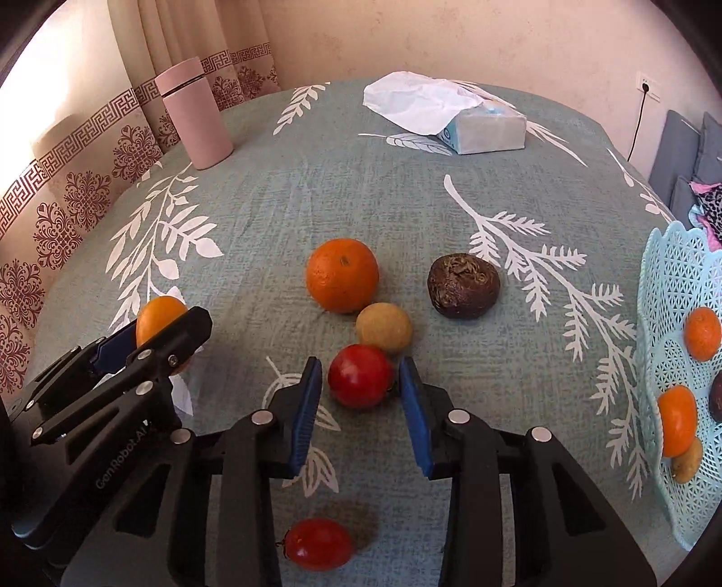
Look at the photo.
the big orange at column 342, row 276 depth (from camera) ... 13.2 cm
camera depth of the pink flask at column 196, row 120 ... 25.5 cm
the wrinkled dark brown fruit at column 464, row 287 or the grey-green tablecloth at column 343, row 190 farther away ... the grey-green tablecloth
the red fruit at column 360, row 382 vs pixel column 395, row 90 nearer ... the red fruit at column 360, row 382
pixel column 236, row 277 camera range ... 18.1 cm
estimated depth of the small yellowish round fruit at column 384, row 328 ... 12.3 cm
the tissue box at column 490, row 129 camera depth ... 20.9 cm
